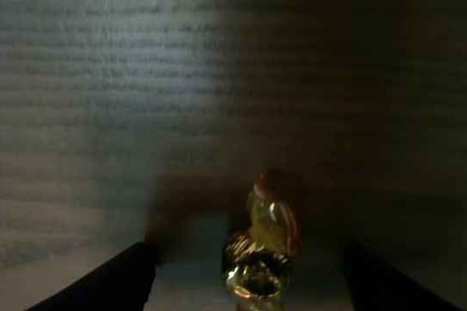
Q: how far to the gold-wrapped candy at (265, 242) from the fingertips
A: 0.019 m
